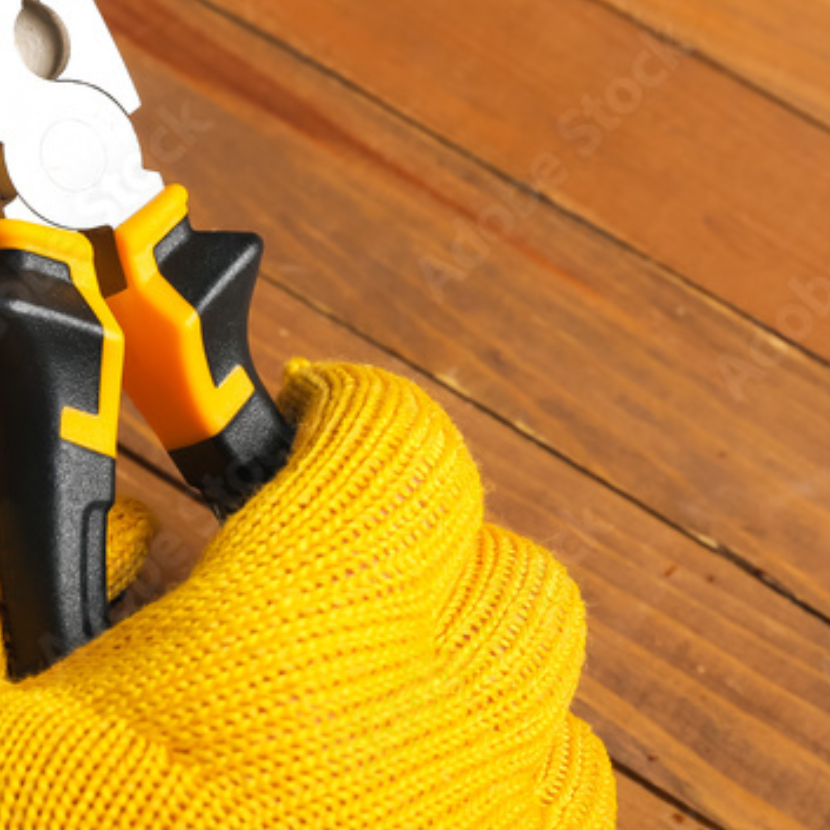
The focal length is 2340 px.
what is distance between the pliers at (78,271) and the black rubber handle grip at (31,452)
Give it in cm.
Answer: Approximately 3.0 cm.
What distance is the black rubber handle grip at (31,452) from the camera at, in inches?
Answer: It's about 14.6 in away.
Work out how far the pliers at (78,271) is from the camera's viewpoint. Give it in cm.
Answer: Roughly 37.7 cm.
